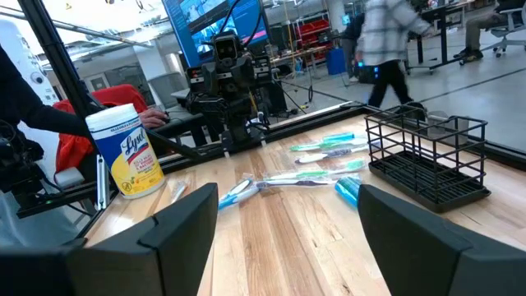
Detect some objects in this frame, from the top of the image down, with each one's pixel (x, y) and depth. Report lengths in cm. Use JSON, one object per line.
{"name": "computer monitor", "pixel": [194, 23], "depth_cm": 135.5}
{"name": "gray office chair", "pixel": [512, 26], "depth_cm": 407.2}
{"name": "computer monitor", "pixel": [324, 37], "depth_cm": 534.0}
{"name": "blue bin", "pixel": [335, 59], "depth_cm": 556.5}
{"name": "gray office chair", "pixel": [164, 85], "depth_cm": 273.6}
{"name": "Lysol wipes canister", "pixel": [118, 133], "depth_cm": 59.0}
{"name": "blue cylindrical package", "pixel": [346, 136], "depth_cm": 64.1}
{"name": "packaged toothbrush", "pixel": [358, 141], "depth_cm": 60.2}
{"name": "red jacket", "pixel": [71, 150], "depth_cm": 139.6}
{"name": "packaged toothbrush", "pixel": [355, 165], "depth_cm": 50.4}
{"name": "packaged toothbrush", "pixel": [279, 182], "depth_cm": 51.9}
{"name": "packaged toothbrush", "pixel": [181, 186], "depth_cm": 63.1}
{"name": "packaged toothbrush", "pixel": [246, 188], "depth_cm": 53.4}

